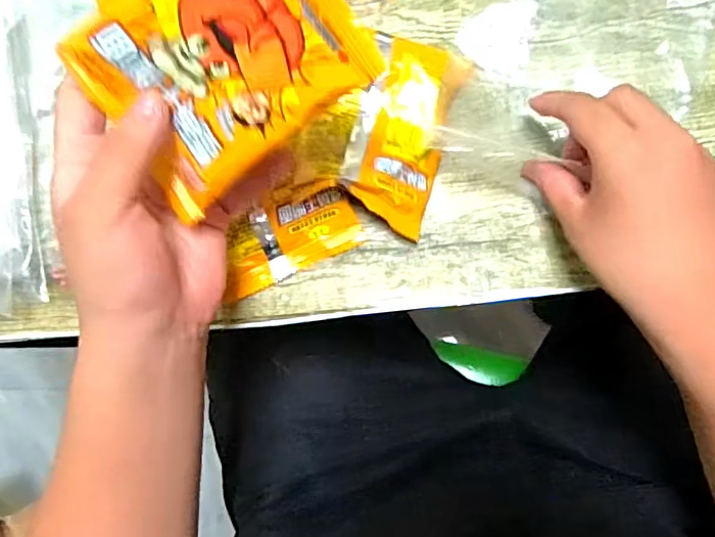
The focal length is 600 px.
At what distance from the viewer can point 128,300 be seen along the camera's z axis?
0.266 meters

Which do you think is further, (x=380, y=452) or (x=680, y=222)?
(x=380, y=452)

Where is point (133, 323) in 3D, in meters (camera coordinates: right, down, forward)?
(-0.100, 0.025, 0.272)

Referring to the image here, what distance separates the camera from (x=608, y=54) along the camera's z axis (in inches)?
14.54

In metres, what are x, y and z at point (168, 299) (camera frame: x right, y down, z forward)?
(-0.086, 0.014, 0.277)

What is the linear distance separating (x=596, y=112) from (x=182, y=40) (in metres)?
0.198

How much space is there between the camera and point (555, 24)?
374 mm

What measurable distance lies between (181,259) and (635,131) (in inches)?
9.14

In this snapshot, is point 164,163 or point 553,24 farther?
point 553,24

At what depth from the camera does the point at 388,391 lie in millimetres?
494

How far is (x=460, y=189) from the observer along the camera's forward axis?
0.368 m

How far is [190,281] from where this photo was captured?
0.974 ft

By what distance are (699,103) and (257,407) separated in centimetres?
38.2

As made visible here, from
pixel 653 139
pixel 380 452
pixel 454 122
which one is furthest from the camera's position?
pixel 380 452

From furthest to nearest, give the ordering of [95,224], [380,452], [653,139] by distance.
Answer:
[380,452]
[653,139]
[95,224]

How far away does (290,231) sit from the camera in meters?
0.362

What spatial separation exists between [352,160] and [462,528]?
0.257 m

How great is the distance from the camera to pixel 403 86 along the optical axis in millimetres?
354

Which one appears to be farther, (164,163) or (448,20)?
(448,20)

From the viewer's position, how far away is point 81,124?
0.287 metres

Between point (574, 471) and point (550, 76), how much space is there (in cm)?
26.5

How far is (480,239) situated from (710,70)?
0.582ft

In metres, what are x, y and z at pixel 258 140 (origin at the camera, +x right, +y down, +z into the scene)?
(-0.042, -0.056, 0.263)
